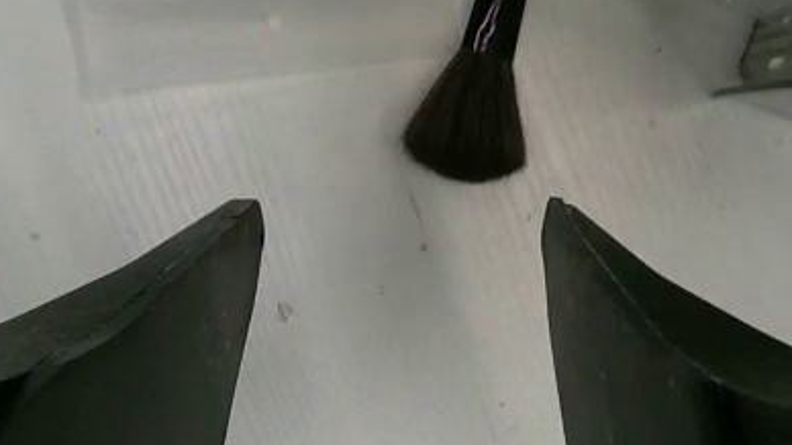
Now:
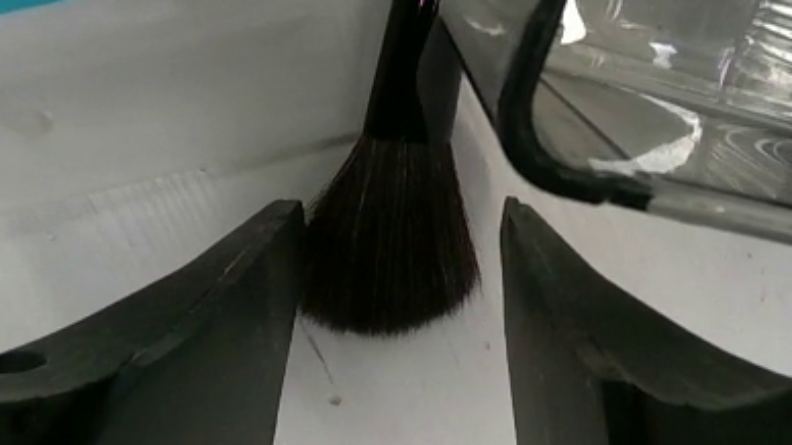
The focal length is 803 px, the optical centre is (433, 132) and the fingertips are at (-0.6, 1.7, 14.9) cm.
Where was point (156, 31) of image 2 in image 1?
out of view
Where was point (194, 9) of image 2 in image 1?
out of view
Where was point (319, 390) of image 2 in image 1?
[412, 238]
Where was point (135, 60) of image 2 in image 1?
out of view
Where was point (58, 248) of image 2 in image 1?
[262, 117]
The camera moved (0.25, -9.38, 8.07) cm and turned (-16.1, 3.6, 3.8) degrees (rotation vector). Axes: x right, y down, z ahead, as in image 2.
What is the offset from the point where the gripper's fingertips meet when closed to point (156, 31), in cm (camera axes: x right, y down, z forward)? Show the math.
In image 1: out of view, so can't triangulate
Depth ≈ 13.3 cm
Right of the camera = (x - centre x) × depth / focal length = (156 - 433) × 13.3 / 803 = -4.6 cm
Down from the camera = (y - centre y) × depth / focal length = (31 - 132) × 13.3 / 803 = -1.7 cm
From the fingertips = (right, down, depth) - fingertips = (-4.6, -1.7, 13.3) - (-0.6, 1.7, 14.9) = (-4.0, -3.4, -1.6) cm
Is that point where the fingertips would close? no
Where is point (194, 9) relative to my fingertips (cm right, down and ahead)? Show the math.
In image 1: out of view, so can't triangulate
Depth ≈ 13.2 cm
Right of the camera = (x - centre x) × depth / focal length = (194 - 433) × 13.2 / 803 = -3.9 cm
Down from the camera = (y - centre y) × depth / focal length = (9 - 132) × 13.2 / 803 = -2.0 cm
From the fingertips = (right, down, depth) - fingertips = (-3.9, -2.0, 13.2) - (-0.6, 1.7, 14.9) = (-3.3, -3.7, -1.7) cm
Is that point where the fingertips would close? no
